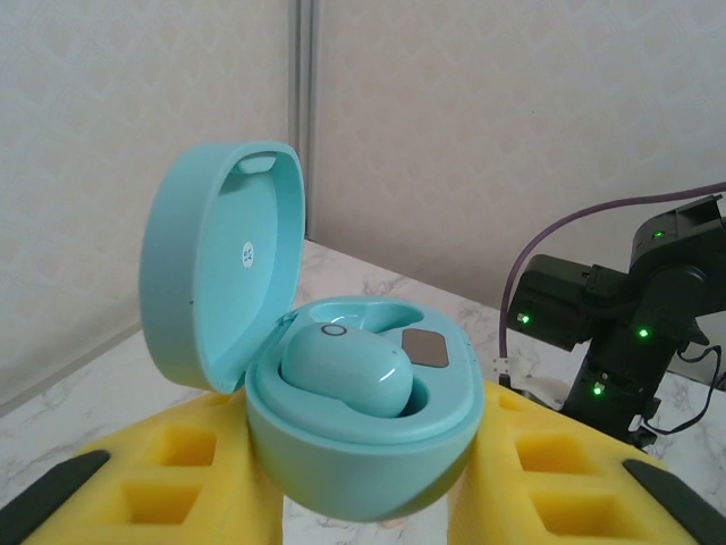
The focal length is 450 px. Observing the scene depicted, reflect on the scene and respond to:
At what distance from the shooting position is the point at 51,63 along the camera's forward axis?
403 mm

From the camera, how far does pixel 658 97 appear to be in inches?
20.99

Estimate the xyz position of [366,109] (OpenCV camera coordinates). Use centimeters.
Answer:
(1.2, -26.3, 71.8)

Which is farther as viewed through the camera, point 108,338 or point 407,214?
point 407,214

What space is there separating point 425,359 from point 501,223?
0.65 metres

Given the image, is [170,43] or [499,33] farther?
[499,33]

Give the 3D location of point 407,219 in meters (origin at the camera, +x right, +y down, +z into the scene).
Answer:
(0.083, -0.091, 0.774)

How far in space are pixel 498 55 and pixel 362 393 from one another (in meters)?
0.64

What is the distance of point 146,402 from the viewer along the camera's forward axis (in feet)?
1.57

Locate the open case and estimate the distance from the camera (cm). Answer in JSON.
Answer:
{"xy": [363, 454], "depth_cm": 6.3}

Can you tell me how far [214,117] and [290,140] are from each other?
0.631 feet

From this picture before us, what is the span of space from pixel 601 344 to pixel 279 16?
0.61m

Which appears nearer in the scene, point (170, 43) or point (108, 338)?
point (170, 43)

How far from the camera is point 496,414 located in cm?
7.7

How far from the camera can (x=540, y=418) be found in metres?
0.08

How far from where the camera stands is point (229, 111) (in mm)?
627

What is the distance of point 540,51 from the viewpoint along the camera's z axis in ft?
1.87

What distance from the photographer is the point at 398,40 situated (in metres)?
0.65
